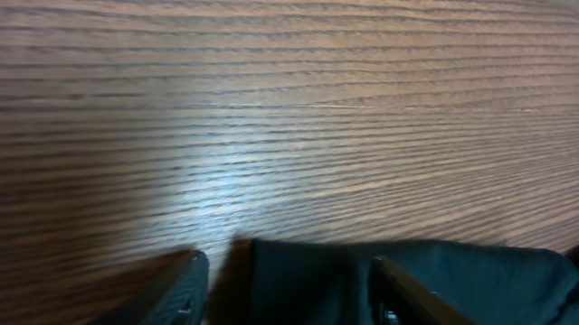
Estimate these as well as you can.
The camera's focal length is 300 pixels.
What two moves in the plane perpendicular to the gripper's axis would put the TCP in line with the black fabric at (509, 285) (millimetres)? 123 millimetres right and 60 millimetres down
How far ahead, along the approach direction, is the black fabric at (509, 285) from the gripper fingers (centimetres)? 4.5 centimetres
